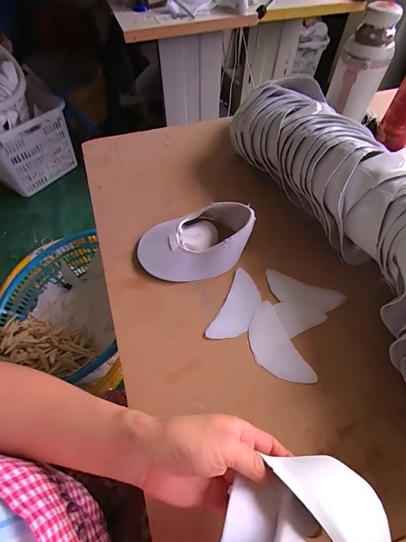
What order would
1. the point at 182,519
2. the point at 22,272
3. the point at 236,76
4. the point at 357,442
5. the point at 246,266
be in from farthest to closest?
the point at 236,76 → the point at 22,272 → the point at 246,266 → the point at 357,442 → the point at 182,519

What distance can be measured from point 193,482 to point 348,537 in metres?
0.108

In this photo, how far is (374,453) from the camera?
29.7cm

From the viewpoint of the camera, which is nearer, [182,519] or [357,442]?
[182,519]

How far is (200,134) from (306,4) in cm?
129.0

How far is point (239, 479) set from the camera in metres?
0.226

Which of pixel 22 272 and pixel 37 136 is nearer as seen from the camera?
pixel 22 272

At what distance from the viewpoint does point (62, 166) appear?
6.690ft

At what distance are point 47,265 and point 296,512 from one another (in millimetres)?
1161

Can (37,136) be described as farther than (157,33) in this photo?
Yes

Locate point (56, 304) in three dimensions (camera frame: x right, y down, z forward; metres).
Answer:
(-0.527, 0.119, 1.033)

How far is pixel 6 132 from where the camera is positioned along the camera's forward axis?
60.99 inches

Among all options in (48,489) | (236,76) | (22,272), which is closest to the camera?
(48,489)

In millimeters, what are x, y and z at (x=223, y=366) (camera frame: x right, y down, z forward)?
(25, 113, 342)

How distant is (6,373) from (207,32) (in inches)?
59.27

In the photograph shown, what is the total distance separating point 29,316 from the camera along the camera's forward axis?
3.345 feet

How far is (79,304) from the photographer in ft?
3.335

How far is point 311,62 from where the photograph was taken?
2264mm

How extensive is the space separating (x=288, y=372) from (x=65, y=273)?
104.2cm

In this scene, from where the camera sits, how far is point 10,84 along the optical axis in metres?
1.656

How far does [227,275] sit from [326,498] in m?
0.263

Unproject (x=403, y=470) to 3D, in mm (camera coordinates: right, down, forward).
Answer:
(202, 201, 290)

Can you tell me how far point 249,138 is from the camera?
1.650 ft
